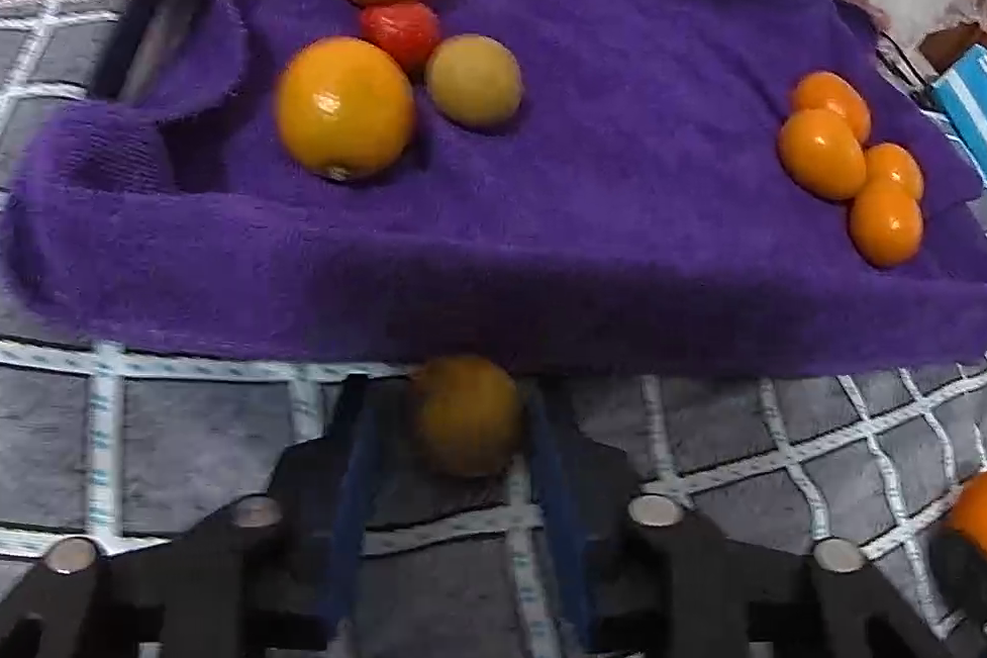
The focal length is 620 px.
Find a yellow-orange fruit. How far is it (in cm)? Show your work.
Position in the image: (343, 109)
Endpoints: (275, 108), (415, 108)
Size in the image = 415 - 275 = 140 px
Actual size ~ 3.3 cm
Depth = focal length * actual size / size in the image = 620 * 3.3 / 140 = 14.6 cm
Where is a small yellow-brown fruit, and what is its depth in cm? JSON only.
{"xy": [464, 414], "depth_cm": 11.0}
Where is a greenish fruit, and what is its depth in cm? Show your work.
Position in the image: (476, 79)
Endpoints: (424, 82), (523, 82)
Size in the image = 523 - 424 = 99 px
Actual size ~ 2.8 cm
Depth = focal length * actual size / size in the image = 620 * 2.8 / 99 = 17.5 cm
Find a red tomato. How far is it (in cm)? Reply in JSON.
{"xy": [400, 29], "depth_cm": 17.0}
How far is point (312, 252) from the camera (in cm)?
10.3
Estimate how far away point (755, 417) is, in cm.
15.1
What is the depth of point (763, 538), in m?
0.128
